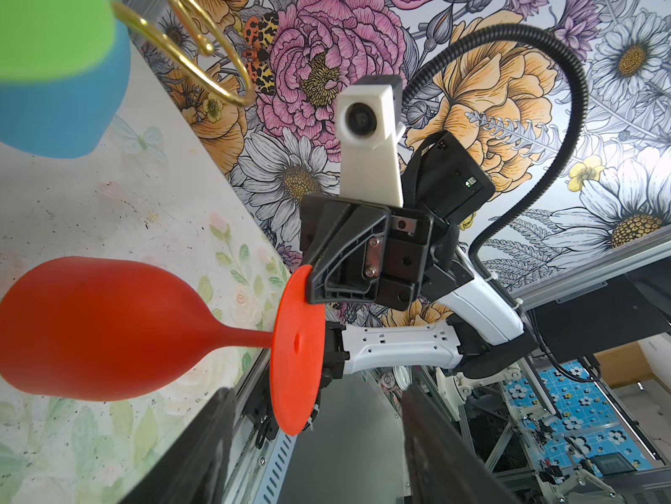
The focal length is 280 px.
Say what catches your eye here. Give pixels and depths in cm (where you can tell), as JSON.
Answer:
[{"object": "stem", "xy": [244, 339], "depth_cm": 15.0}, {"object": "red wine glass", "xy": [93, 326]}]

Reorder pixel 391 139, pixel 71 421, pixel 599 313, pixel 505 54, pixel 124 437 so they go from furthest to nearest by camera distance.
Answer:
pixel 599 313, pixel 505 54, pixel 124 437, pixel 71 421, pixel 391 139

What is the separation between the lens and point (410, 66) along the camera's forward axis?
595 millimetres

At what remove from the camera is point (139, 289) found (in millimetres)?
148

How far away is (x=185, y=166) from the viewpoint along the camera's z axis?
1.871 feet

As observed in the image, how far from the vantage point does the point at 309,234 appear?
23.4cm

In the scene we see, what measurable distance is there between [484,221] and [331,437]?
55.5cm

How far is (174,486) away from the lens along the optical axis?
2.22 inches

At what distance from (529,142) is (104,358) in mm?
750

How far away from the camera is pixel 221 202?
61.8cm

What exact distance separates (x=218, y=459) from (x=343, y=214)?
0.493 feet

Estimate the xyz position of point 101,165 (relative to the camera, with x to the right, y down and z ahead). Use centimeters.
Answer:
(-36.0, -12.5, 41.0)

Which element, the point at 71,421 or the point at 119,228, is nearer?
the point at 71,421

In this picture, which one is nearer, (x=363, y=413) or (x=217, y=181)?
(x=217, y=181)

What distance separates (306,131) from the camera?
2.222 ft

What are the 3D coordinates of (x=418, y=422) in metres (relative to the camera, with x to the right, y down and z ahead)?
(0.024, 0.046, 0.084)

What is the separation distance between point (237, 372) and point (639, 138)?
85.0cm

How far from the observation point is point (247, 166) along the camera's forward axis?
0.73m
